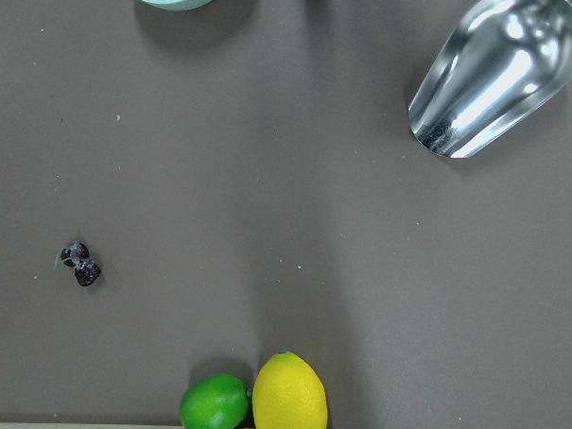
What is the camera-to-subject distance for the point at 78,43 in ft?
1.53

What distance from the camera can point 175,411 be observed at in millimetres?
452

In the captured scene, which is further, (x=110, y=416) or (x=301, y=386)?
(x=110, y=416)

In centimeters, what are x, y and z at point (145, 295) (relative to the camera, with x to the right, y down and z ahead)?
(-14.7, 8.5, 45.7)

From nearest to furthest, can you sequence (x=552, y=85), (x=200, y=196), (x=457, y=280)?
(x=552, y=85) → (x=457, y=280) → (x=200, y=196)

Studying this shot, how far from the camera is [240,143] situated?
434mm

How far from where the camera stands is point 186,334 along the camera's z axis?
0.45 metres

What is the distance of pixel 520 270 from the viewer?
38.8 centimetres

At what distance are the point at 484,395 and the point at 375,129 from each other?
260 millimetres

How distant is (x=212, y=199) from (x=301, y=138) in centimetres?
10.8

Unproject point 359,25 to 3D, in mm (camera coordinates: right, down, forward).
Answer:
(69, -178, 410)

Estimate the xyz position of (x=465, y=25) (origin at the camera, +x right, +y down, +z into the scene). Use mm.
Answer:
(149, -158, 362)

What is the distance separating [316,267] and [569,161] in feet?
0.79

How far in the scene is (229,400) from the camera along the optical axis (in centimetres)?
40.0

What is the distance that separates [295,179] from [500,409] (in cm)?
27.9

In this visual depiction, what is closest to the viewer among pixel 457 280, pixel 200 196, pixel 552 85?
pixel 552 85

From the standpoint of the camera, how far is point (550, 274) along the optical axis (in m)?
0.38

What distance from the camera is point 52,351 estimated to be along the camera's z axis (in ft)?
1.57

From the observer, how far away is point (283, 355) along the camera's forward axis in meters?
0.40

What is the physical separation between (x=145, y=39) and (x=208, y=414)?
0.38 metres

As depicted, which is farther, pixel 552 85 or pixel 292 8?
pixel 292 8

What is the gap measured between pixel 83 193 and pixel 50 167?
5.0 centimetres

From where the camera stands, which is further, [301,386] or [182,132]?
[182,132]
